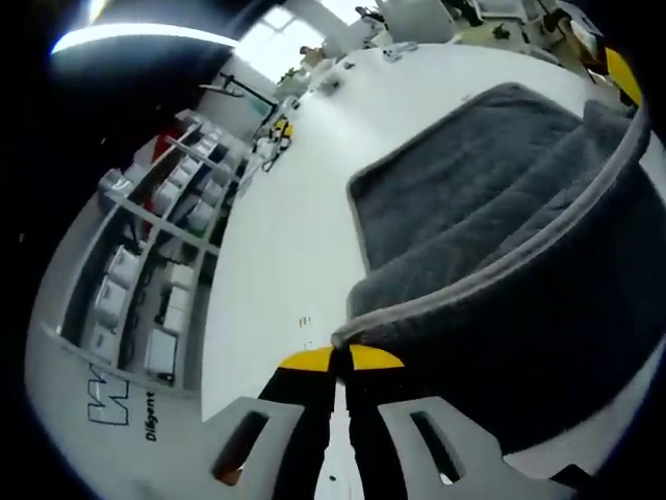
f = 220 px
From the look of it, the spot at pixel (278, 225) is fifty-two centimetres from the camera.
Relative to the spot at pixel (330, 371), the spot at pixel (348, 109) is further back by forty-seven centimetres.
The depth of the spot at pixel (286, 253) is forty-three centimetres.
Relative to the camera, the spot at pixel (209, 293) sits at a depth of two hundred thirty-three centimetres.
Measured point to point, the spot at pixel (330, 371) and the spot at pixel (286, 253) are thirty-six centimetres apart.
